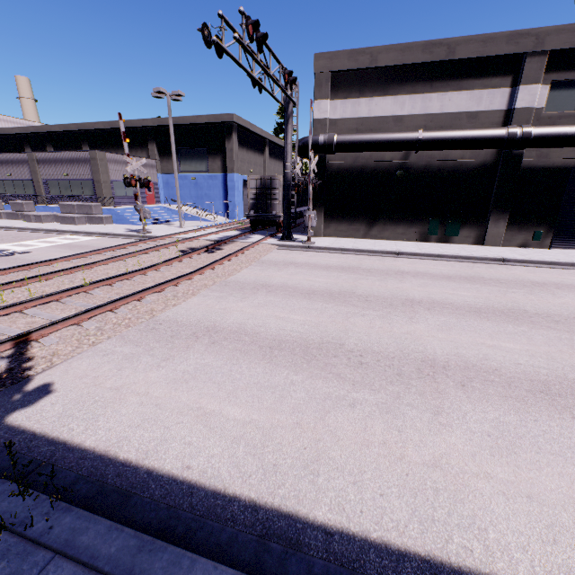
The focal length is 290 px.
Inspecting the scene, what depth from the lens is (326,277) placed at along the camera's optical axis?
11.7 meters

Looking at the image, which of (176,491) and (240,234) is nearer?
(176,491)

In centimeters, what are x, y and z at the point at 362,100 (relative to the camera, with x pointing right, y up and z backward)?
(457, 1140, -1750)

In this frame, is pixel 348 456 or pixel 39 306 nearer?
pixel 348 456

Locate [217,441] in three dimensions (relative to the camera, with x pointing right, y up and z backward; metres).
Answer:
(-0.95, -2.10, -3.92)

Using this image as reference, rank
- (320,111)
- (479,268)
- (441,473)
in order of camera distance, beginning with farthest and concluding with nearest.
(320,111)
(479,268)
(441,473)

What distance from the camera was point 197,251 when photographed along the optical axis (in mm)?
14891

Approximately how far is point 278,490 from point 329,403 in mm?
1630

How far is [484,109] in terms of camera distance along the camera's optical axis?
16.0m

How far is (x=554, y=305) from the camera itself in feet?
29.4

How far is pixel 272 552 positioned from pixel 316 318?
5479 millimetres

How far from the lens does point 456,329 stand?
7309 mm

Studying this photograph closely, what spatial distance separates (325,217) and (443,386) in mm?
16484

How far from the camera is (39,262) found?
1183cm

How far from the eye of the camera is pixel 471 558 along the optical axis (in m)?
2.70

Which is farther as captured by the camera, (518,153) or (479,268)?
(518,153)

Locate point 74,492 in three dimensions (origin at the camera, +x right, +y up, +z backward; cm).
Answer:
(-234, -226, -316)

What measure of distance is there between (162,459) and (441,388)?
4.54m

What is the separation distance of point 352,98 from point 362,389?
18.6 meters

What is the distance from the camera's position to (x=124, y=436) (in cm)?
398

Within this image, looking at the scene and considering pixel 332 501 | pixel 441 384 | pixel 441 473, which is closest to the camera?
pixel 332 501

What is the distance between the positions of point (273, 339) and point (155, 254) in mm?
10474

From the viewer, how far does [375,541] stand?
9.25ft
